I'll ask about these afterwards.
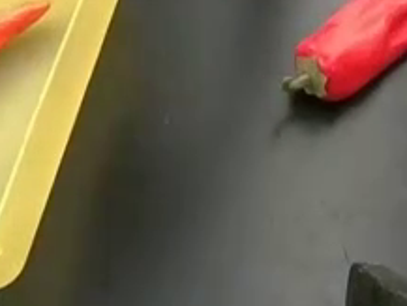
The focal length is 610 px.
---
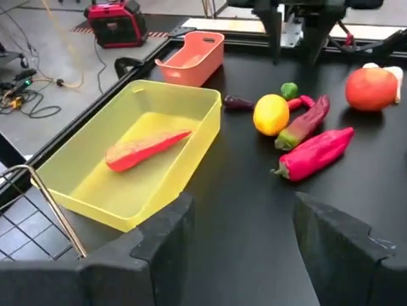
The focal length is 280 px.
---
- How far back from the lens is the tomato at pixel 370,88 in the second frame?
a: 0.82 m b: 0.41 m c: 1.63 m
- b
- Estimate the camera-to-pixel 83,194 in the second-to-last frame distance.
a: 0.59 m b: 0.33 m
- b
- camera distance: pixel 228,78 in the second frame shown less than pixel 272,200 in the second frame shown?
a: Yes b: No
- b
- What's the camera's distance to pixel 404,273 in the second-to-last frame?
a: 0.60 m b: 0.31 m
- b
